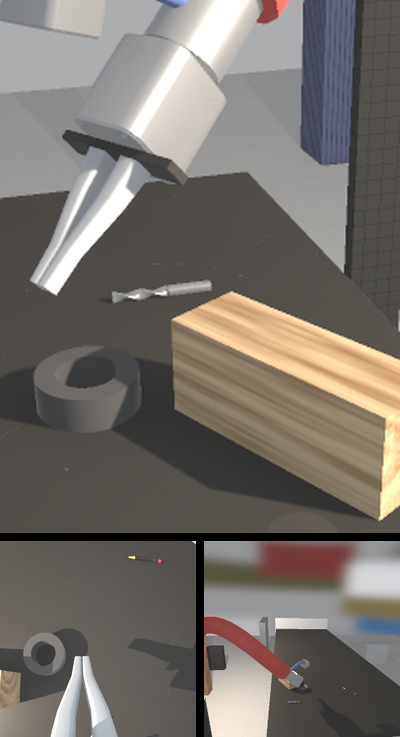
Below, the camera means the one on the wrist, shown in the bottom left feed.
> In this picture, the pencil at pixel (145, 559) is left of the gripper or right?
Horizontally, the pencil at pixel (145, 559) is offset from the gripper to the right.
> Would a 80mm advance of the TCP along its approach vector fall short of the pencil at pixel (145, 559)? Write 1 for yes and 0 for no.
1
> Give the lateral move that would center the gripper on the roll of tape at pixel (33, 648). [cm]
The arm's lateral step to align the jaws with the roll of tape at pixel (33, 648) is 6.2cm left.
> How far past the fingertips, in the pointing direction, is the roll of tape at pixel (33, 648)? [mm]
Along where the gripper points, the separation between its tips and the roll of tape at pixel (33, 648) is 37mm.
